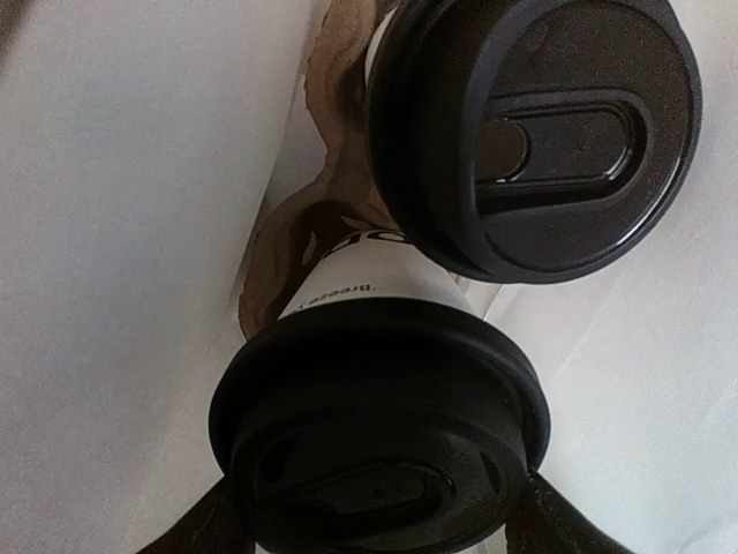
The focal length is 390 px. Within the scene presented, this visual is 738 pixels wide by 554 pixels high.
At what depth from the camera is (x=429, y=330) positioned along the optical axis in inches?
2.75

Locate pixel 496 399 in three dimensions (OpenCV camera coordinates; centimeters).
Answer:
(2.3, 2.2, 7.0)

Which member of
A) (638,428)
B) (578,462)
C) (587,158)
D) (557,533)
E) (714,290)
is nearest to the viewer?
(557,533)

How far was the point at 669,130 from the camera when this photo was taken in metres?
0.074

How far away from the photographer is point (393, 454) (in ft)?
0.213

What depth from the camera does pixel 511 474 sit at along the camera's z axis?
0.066 metres

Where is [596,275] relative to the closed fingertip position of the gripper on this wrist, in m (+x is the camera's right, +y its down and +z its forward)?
(0.120, -0.058, 0.098)

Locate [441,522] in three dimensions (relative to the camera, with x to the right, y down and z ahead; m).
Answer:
(0.013, 0.049, 0.070)

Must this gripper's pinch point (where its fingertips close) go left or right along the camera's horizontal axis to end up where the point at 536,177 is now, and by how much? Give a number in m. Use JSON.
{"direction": "right", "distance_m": 0.036}

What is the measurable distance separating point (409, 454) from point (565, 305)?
170 millimetres

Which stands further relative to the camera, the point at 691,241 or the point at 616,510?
the point at 616,510

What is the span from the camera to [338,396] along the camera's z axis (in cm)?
6.4

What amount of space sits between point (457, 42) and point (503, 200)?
36 millimetres

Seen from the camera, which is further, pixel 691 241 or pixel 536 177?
pixel 691 241

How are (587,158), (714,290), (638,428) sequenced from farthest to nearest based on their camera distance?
1. (638,428)
2. (714,290)
3. (587,158)

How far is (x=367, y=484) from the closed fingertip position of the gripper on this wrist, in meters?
0.029

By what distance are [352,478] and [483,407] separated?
28 mm

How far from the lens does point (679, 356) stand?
0.179 meters

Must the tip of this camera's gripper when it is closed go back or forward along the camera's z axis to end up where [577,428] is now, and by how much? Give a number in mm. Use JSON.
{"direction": "forward", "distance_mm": 120}

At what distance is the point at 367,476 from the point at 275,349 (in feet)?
0.098

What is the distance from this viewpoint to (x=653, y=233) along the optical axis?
173 millimetres

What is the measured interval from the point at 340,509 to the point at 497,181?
77 mm

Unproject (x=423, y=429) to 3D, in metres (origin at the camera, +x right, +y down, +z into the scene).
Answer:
(0.008, 0.024, 0.062)

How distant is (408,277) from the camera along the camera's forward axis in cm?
9.3

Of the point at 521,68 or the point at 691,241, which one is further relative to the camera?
the point at 691,241

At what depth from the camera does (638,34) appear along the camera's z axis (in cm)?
6.1

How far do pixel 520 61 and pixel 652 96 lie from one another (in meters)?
0.038
